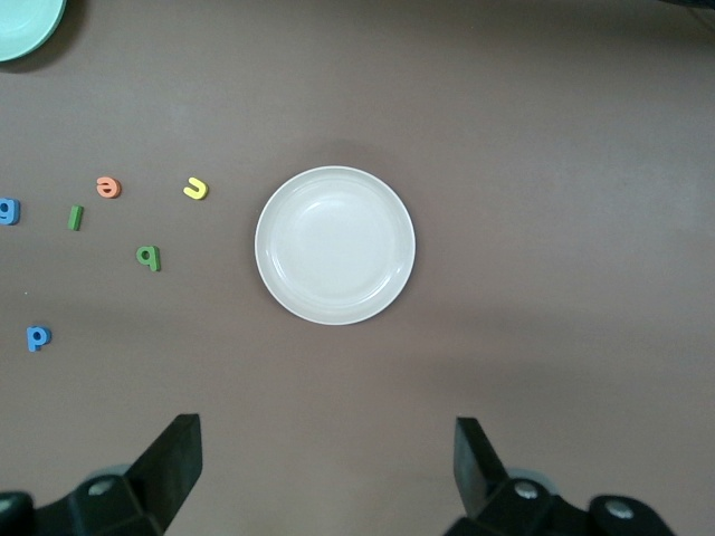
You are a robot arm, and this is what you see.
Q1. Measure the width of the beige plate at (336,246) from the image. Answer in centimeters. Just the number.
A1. 20.2

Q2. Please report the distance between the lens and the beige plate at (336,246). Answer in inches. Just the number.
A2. 21.9

